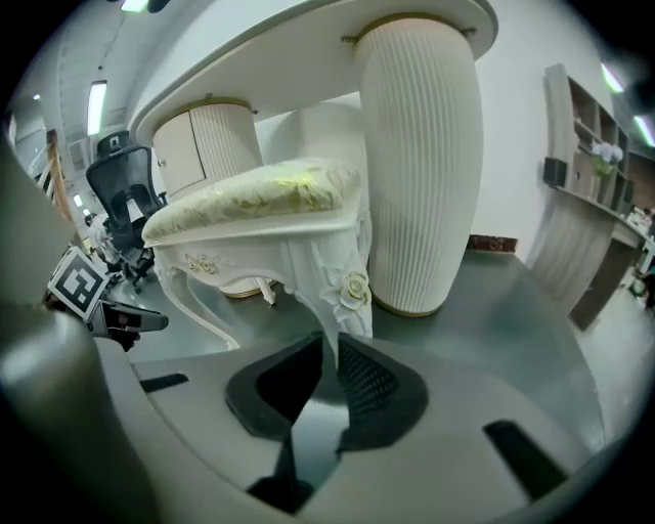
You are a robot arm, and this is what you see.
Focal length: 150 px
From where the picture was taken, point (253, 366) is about 6.2 cm away.
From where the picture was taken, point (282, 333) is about 45.0 cm away.
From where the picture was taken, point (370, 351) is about 7.9 cm away.
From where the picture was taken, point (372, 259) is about 39.1 cm away.
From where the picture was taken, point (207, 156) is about 29.0 cm away.
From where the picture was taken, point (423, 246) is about 27.7 cm away.
